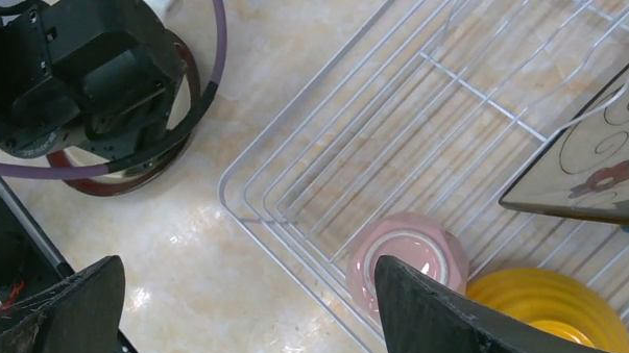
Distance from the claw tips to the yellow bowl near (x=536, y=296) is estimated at 0.256 metres.
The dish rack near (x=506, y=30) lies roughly 0.386 metres from the fingertips.
